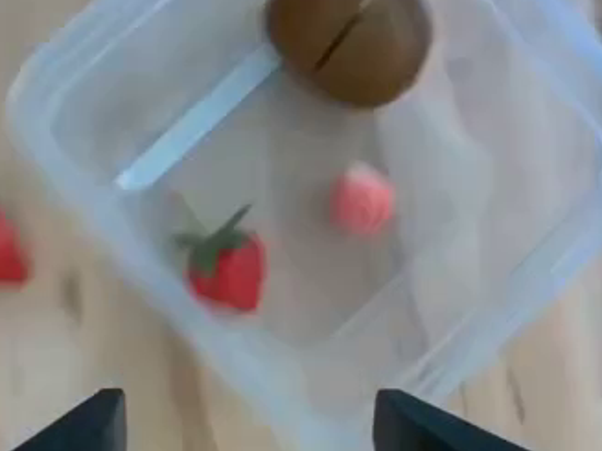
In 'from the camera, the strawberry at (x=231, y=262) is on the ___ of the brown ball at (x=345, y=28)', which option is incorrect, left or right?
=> right
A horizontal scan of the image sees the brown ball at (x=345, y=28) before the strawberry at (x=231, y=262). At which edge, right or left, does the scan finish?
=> left
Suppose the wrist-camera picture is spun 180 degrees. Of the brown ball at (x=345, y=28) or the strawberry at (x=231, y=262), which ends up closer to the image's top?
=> the strawberry
